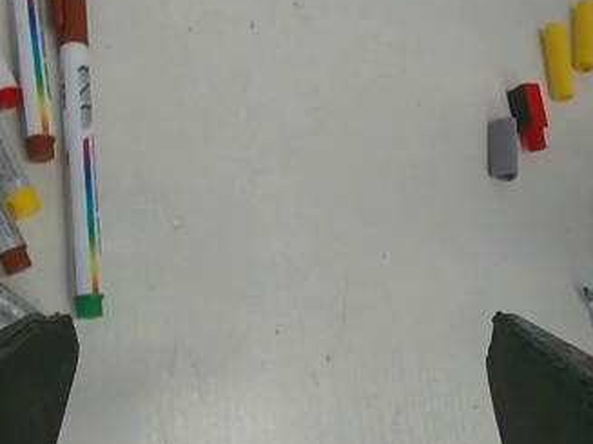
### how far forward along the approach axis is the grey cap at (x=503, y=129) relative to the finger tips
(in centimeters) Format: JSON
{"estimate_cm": 18.9}

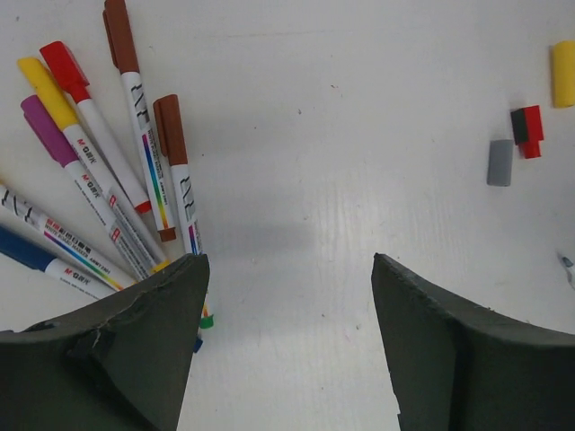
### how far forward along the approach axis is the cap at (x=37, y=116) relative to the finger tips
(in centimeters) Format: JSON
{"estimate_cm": 8.5}

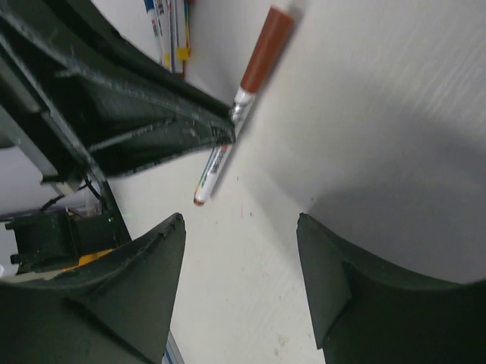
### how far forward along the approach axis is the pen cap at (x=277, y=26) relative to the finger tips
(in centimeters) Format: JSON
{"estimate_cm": 5.6}

